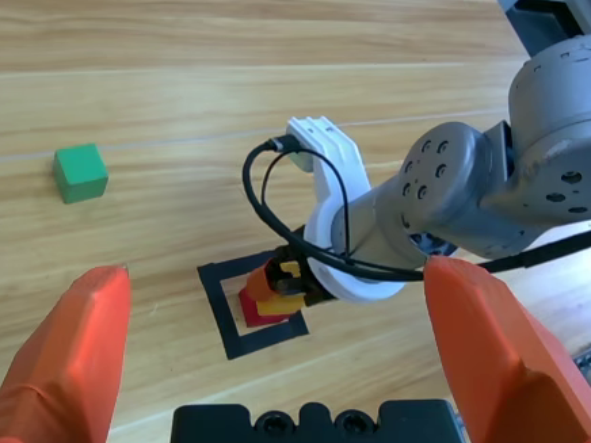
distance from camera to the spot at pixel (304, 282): 17.6 in
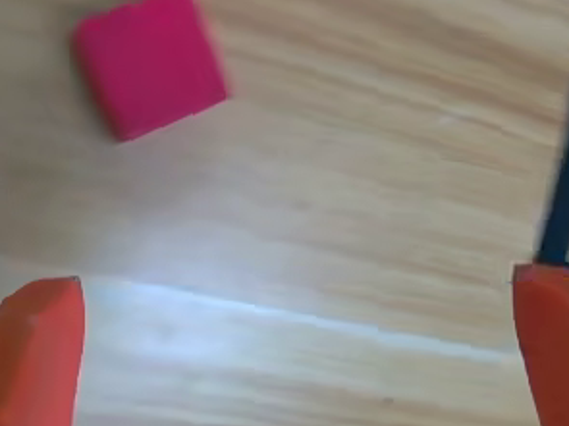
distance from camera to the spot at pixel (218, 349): 11.9 in
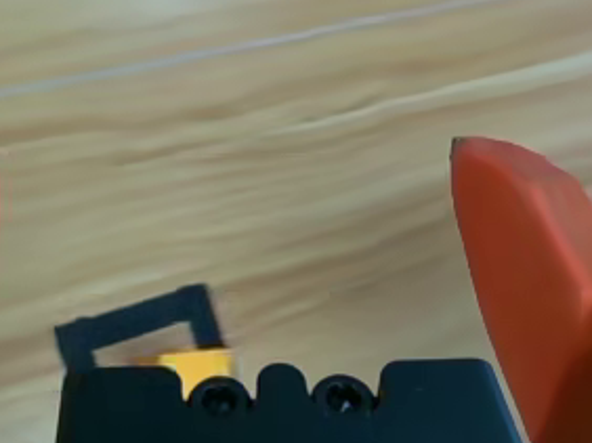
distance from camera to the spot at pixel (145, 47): 22.0 in
